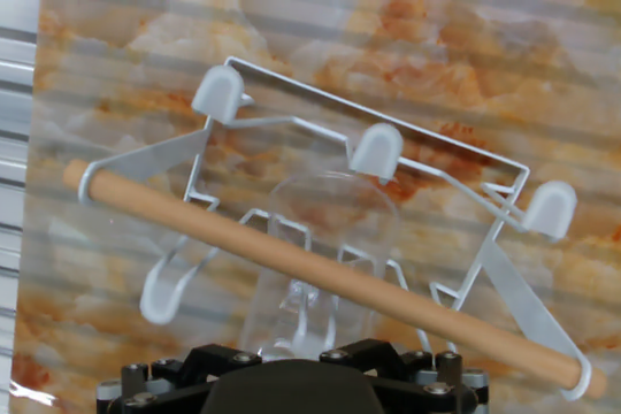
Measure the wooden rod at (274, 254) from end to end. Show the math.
True size ≈ 22.4 cm
Opposite edges: (91, 181), (579, 376)
Size in pixels = √((579 - 91)² + (376 - 181)²) = 526 px
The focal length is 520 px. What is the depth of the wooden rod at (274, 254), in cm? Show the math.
Distance from the camera = focal length · true size / size in pixels = 520 · 22.4 / 526 = 22.1 cm
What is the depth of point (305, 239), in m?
0.421
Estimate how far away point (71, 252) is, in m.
0.447
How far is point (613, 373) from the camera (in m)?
0.420
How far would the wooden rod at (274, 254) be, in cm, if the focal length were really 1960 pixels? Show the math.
Distance from the camera = focal length · true size / size in pixels = 1960 · 22.4 / 526 = 83.5 cm
